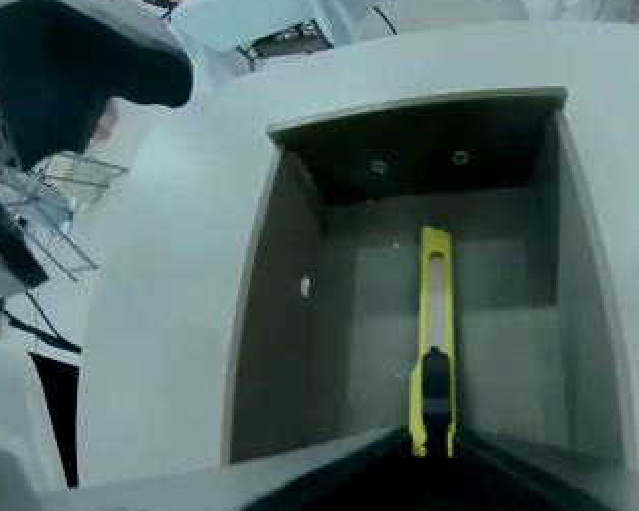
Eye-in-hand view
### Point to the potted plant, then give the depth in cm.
This photo doesn't show any potted plant.

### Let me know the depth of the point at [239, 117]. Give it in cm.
~25 cm

